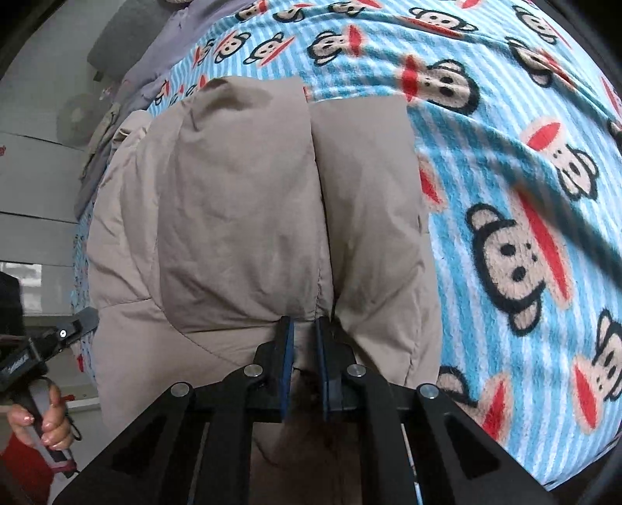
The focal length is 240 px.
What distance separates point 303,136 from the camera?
0.135 meters

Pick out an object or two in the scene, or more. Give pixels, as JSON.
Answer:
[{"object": "blanket", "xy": [524, 194]}]

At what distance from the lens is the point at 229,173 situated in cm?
13.4

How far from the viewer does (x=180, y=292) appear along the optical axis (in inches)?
5.41

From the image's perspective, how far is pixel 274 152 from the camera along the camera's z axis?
0.438 ft

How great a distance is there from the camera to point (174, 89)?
45.8 centimetres

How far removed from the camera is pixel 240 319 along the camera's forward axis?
13.9 centimetres

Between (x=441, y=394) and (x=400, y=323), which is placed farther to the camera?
(x=400, y=323)

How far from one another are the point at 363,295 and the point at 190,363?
11.5 centimetres

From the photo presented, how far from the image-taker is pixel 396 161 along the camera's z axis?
130 mm

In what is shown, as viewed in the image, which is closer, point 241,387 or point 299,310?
point 241,387

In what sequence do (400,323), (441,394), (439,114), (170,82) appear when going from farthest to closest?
(170,82) > (439,114) > (400,323) > (441,394)

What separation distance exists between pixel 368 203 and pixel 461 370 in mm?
143

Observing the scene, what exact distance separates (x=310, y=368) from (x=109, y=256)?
0.574ft

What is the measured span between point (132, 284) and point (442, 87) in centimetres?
32.6

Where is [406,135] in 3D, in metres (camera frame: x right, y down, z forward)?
(0.069, -0.089, 0.135)

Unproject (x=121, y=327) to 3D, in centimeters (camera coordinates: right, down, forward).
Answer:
(-13.8, 4.7, 13.6)

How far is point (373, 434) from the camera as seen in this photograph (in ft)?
0.164
